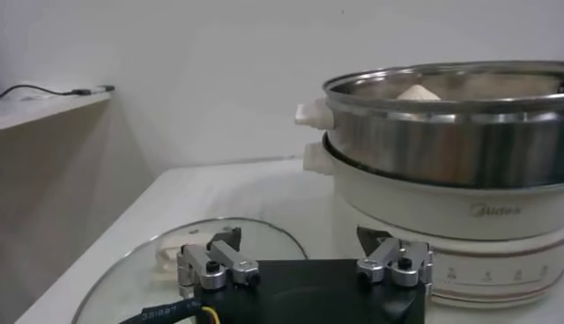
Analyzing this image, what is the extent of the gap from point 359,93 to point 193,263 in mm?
352

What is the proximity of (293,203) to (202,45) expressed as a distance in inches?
15.92

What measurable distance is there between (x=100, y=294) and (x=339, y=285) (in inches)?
14.00

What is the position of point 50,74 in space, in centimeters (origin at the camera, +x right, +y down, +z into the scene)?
(-54.9, -21.2, 67.2)

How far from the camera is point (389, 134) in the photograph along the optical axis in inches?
10.03

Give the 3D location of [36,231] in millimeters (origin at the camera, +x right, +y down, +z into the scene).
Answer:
(-718, 194, 828)

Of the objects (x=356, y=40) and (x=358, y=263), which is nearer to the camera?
(x=358, y=263)

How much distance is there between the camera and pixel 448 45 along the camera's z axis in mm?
619

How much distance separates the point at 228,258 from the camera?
0.164 metres

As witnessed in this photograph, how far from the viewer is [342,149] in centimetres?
32.1

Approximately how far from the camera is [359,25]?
2.005 feet

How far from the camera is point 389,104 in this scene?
9.60 inches

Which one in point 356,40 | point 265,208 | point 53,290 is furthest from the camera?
point 356,40

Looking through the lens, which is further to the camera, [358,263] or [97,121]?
[97,121]

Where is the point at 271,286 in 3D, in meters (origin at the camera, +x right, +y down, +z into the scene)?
(-0.007, 0.064, 0.151)

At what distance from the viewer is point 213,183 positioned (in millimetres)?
640

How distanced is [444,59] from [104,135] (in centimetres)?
82.3

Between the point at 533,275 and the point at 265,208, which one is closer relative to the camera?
the point at 533,275

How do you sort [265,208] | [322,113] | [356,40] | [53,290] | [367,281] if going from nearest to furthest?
[367,281] < [322,113] < [53,290] < [265,208] < [356,40]

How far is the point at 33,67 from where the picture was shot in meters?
0.667

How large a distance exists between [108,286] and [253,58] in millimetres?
507

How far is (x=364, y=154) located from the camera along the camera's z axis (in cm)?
28.7

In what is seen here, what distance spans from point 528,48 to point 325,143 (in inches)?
22.58
